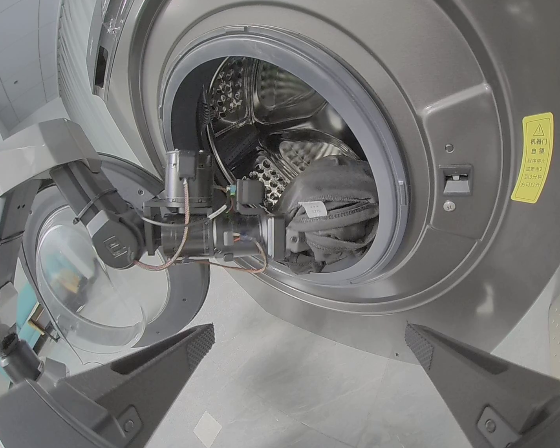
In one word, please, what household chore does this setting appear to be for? Laundry
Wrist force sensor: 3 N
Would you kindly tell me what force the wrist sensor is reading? The wrist force sensor is reading 3 N.
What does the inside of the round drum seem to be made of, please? It seems to be made of shiny metal.
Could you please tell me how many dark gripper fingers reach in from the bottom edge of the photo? Two dark gripper fingers reach in from the bottom edge.
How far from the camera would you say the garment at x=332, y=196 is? Approx. 21.2 cm.
